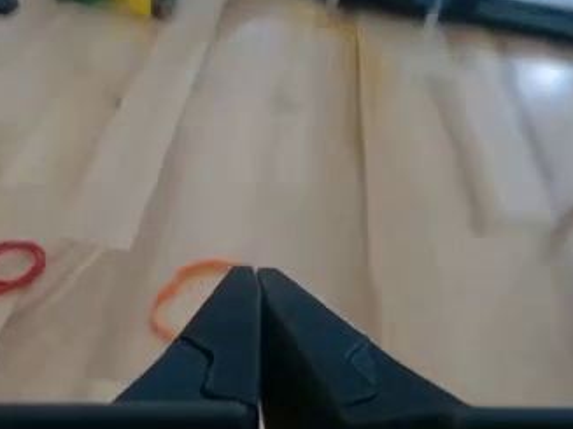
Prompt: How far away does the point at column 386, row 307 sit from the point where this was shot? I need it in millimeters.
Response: Roughly 331 millimeters

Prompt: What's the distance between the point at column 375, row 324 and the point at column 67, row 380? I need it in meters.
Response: Roughly 0.163 meters

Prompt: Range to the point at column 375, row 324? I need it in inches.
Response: Roughly 12.6 inches

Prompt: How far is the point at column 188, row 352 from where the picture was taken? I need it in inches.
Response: Roughly 2.8 inches

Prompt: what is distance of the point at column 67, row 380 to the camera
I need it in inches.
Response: Roughly 10.0 inches

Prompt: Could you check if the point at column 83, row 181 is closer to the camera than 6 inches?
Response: No

